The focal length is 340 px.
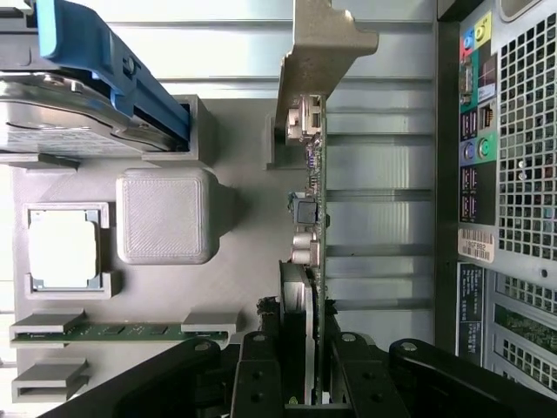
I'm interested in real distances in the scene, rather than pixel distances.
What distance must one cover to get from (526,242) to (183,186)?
0.169 metres

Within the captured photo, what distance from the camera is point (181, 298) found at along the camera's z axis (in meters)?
0.242

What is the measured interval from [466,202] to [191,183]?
0.629 ft

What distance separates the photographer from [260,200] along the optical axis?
0.240 m

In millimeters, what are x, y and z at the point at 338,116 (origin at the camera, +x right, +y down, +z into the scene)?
(44, -69, 243)

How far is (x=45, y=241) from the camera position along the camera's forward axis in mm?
223

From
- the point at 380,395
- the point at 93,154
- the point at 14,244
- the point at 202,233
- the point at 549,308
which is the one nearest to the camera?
the point at 380,395

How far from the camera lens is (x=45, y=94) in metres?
0.098

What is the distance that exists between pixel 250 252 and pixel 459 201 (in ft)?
0.480

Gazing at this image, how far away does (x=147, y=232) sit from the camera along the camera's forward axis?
0.100 metres

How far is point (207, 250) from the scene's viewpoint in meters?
0.102

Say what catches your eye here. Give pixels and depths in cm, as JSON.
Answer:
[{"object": "small square chip", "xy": [63, 248], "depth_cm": 22.3}, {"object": "gpu", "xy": [313, 219], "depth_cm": 13.9}, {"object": "green memory stick", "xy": [123, 331], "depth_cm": 22.7}, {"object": "bent silver plate", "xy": [326, 44], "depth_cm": 9.7}]

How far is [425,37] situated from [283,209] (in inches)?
6.22

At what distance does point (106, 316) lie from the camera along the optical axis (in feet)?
0.791

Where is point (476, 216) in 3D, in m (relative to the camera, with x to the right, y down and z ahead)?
(0.124, 0.002, 0.211)

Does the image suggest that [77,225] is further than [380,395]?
Yes

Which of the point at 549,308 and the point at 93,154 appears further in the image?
the point at 93,154

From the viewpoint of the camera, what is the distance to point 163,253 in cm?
10.0
